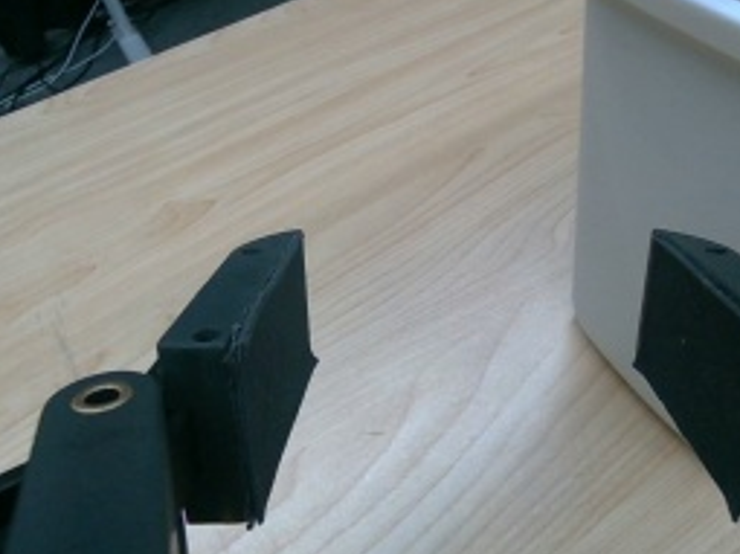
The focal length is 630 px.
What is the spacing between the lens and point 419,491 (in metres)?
0.221

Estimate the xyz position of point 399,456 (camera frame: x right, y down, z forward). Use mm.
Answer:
(11, 66, 231)

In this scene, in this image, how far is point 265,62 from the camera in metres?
0.437

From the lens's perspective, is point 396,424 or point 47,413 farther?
point 396,424

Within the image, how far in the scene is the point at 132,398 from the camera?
72 mm

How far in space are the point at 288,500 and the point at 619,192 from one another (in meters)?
0.153

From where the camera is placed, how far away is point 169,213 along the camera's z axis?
346 millimetres

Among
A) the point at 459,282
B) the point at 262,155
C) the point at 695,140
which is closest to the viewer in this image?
the point at 695,140

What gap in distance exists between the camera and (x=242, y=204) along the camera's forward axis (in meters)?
0.340

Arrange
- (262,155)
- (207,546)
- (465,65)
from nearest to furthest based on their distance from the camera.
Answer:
(207,546) → (262,155) → (465,65)

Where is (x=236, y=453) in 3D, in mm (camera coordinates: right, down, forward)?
(-16, 21, 78)

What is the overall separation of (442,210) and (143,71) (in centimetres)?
26.4

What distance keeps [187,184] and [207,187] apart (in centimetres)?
1.4

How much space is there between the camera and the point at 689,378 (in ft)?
0.288

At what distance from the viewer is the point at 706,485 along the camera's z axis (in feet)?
0.667

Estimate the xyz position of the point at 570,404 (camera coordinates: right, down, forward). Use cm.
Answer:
(7.6, 4.8, 23.2)

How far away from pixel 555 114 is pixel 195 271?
212 millimetres

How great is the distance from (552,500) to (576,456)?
0.018 meters

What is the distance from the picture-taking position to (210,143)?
0.383 metres

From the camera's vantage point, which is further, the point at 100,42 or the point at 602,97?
the point at 100,42

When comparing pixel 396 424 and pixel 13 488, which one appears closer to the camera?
pixel 13 488

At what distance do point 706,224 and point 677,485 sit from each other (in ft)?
0.337

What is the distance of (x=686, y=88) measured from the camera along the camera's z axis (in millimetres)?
135
